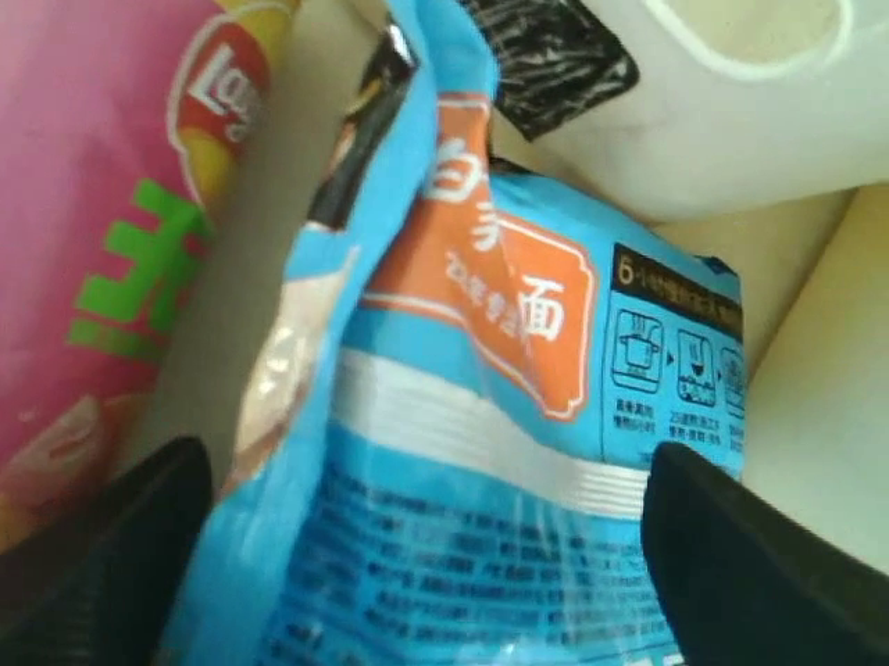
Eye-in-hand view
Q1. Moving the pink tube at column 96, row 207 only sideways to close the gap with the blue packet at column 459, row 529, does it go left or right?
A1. Right

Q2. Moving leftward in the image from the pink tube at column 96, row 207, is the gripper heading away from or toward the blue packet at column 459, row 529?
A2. Away from

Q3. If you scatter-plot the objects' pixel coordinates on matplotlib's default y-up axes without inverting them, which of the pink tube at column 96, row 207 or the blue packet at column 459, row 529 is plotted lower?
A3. The pink tube

